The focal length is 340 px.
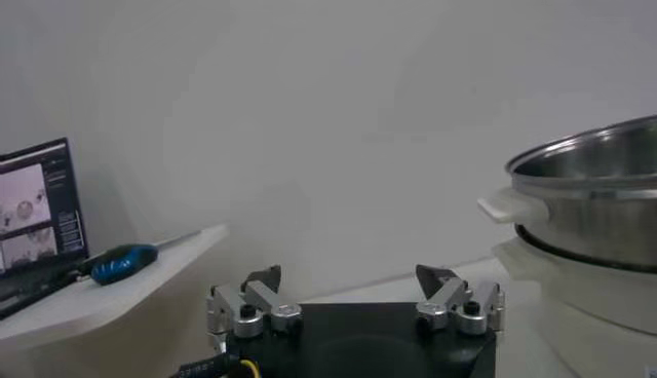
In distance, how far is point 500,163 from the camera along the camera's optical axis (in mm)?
630

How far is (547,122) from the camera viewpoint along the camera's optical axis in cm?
60.7

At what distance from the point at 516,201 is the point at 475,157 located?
33.7cm

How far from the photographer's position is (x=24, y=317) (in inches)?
14.58

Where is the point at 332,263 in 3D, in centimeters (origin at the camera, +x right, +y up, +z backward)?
(0.7, -14.3, -70.4)

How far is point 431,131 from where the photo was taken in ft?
2.087

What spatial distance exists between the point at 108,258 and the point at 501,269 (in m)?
0.617

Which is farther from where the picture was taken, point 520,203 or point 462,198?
point 462,198

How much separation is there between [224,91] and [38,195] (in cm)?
40.1

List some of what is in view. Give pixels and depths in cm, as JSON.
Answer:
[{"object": "blue mouse", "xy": [121, 262], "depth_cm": 41.8}, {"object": "screen", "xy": [36, 201], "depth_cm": 63.5}]

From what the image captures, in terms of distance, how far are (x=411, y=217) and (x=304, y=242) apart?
222mm

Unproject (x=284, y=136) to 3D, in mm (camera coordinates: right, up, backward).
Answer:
(-86, 115, -669)

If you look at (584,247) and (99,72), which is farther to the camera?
(99,72)

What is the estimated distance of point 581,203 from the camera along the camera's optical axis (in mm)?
263

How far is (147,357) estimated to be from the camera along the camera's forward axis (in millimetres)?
790

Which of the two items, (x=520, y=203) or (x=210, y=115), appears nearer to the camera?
(x=520, y=203)

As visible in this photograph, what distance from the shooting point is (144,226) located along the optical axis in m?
0.735

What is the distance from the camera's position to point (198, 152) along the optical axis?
695 mm
